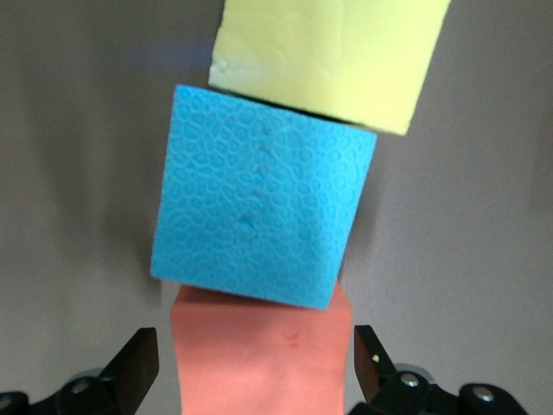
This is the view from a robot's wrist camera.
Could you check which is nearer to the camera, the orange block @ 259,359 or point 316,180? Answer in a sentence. I'd say point 316,180.
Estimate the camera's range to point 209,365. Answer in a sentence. Its depth is about 5.0 in.
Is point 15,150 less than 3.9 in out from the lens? No
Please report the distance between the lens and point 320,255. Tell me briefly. 4.0 in, roughly.
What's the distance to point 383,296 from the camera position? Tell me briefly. Around 7.0 in.
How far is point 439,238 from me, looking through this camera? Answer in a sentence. I'd estimate 6.7 in.
